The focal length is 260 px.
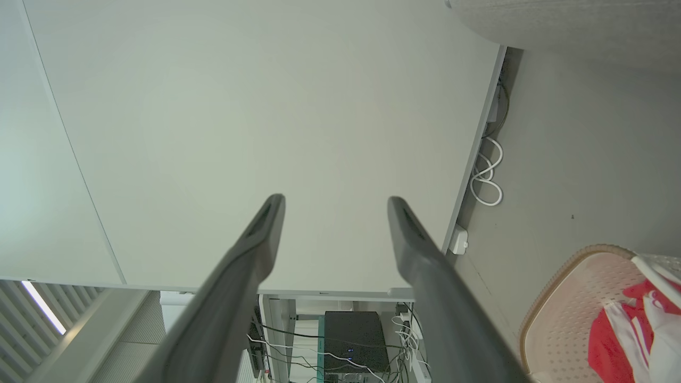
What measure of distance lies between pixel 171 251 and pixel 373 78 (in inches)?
34.36

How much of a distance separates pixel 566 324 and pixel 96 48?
1147 mm

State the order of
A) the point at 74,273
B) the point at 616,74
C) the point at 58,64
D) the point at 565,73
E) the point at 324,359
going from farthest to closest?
the point at 324,359
the point at 74,273
the point at 58,64
the point at 565,73
the point at 616,74

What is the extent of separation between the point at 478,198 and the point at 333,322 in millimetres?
1855

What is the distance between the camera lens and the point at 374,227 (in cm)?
88.6

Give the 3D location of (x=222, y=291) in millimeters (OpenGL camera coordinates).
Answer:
(-30, -26, -67)

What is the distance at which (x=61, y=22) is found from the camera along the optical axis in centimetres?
56.7

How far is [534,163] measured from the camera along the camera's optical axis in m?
0.624

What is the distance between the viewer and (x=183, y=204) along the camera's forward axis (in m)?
0.811

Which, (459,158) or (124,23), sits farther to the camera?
(459,158)

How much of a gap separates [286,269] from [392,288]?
0.424 meters

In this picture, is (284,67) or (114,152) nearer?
(284,67)

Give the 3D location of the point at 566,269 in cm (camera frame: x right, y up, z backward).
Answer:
(33.0, -11.5, -36.2)

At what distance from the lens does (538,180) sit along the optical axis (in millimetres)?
614

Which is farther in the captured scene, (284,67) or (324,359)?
(324,359)

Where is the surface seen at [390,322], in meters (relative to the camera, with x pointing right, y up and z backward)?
(0.408, -1.025, -1.990)

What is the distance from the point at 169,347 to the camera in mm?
54

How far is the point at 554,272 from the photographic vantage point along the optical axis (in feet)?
1.845

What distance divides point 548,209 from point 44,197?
1429 mm

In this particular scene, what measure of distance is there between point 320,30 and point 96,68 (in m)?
0.564

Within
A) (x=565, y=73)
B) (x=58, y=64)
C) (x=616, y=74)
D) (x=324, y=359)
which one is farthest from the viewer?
(x=324, y=359)

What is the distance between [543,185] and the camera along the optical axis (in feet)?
1.963

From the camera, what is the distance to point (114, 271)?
3.066 feet
